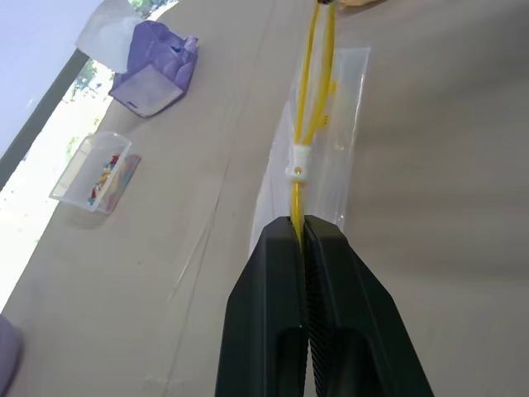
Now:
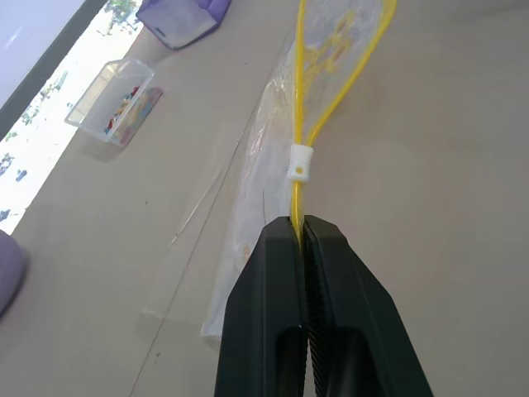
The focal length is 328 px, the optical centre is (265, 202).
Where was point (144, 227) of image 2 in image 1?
[140, 286]
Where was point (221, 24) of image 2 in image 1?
[187, 92]
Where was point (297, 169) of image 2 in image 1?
moved
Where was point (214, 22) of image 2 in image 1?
[181, 91]
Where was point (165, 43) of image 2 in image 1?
[137, 113]
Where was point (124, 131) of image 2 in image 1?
[108, 199]
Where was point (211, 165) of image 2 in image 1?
[196, 220]
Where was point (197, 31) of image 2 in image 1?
[165, 100]
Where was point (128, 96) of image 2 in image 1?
[107, 165]
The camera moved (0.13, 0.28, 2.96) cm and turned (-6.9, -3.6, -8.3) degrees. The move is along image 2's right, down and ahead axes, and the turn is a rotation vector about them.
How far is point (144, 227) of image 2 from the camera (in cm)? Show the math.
Match in image 1: (140, 286)
Lens distortion: small
Corrected for the turn = (140, 286) rotated by (6.9, 3.6, 8.3) degrees = (158, 227)
Parallax in x = 158 − 144 = 14 px
Pixels from centre = 158 − 265 = -107 px
Depth = (focal length × move right − pixels from centre × move ahead) / parallax = (328 × 0.13 − (-107) × 2.96) / 14 = (42.64 − (-316.72)) / 14 = 359.36 / 14 = 25.7 cm
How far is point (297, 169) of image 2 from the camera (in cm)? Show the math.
Match in image 1: it moved, so can't triangulate
Depth by eye ≈ 10.2 cm
